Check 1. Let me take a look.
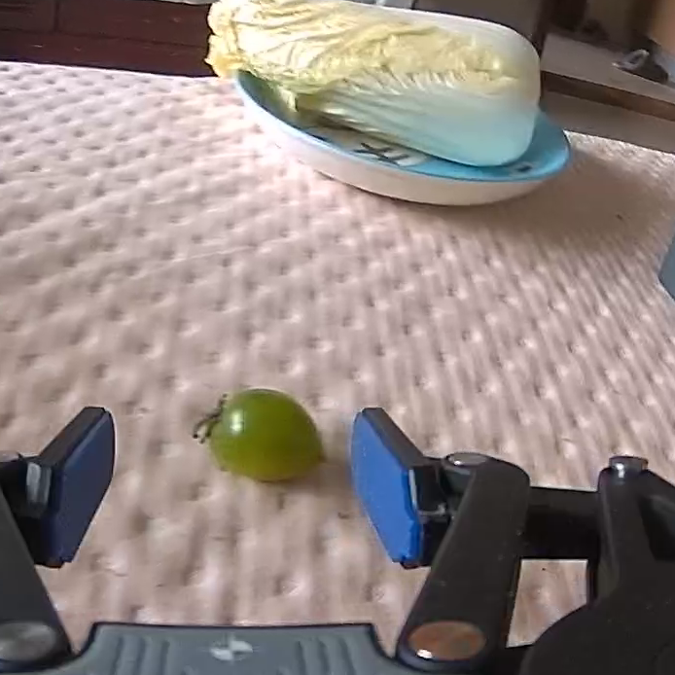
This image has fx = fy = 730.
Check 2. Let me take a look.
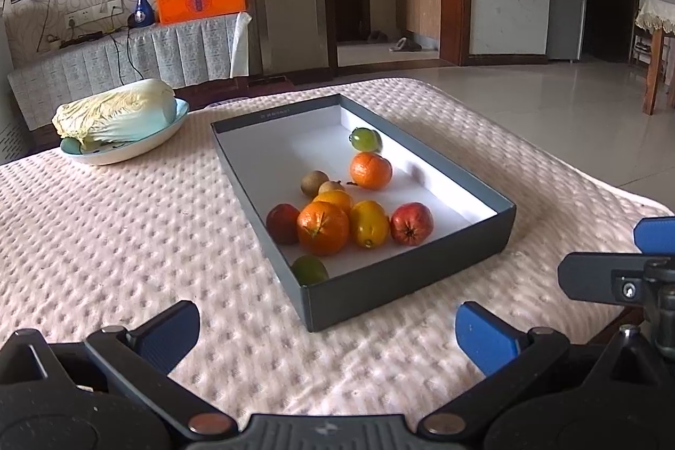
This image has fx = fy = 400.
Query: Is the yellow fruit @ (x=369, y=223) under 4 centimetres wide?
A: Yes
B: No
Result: A
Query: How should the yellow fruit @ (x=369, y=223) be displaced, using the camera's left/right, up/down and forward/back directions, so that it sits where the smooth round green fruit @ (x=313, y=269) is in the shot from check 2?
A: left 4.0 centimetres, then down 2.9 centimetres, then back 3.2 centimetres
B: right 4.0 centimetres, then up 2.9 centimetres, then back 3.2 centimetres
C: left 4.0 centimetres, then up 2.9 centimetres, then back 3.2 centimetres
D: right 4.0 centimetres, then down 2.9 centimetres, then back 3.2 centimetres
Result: A
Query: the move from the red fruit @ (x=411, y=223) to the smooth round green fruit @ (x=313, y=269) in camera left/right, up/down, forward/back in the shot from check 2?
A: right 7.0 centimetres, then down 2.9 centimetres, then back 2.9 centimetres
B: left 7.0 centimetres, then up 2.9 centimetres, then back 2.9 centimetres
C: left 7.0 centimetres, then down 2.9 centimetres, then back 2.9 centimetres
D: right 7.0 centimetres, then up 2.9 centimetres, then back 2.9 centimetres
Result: C
